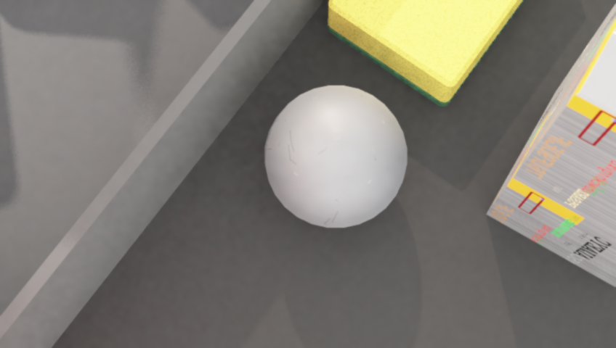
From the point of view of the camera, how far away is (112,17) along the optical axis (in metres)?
0.54

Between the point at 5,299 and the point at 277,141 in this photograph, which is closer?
the point at 277,141

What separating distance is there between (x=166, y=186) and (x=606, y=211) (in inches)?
8.11

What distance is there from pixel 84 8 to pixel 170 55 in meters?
0.05

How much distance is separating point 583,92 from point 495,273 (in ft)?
0.61

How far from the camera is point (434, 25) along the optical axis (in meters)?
0.50

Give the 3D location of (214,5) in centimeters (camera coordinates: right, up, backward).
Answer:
(-4.8, 8.8, -53.9)

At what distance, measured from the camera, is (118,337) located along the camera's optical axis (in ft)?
1.64

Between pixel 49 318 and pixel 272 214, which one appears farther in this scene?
pixel 272 214

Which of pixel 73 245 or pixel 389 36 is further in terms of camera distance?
pixel 389 36

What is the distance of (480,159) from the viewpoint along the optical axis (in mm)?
520

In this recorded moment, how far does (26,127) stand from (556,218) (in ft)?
0.86

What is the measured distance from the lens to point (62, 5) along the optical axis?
1.772 ft

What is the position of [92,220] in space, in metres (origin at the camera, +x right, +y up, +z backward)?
(-0.091, -0.019, -0.438)

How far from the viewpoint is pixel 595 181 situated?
394mm

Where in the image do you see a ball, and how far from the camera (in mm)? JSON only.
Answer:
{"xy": [335, 156], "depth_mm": 453}

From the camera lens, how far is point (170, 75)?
530mm

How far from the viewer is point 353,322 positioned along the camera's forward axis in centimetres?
50.1
